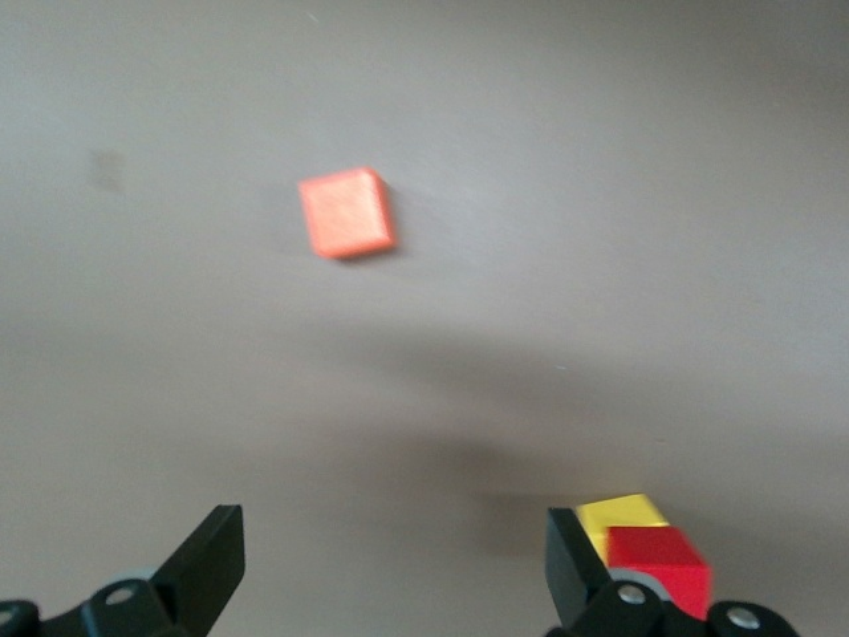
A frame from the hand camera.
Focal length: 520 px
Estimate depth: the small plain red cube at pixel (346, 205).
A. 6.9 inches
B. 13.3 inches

B

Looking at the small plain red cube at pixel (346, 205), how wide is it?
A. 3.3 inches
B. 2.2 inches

B

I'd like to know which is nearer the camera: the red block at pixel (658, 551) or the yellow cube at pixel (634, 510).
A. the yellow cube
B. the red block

B

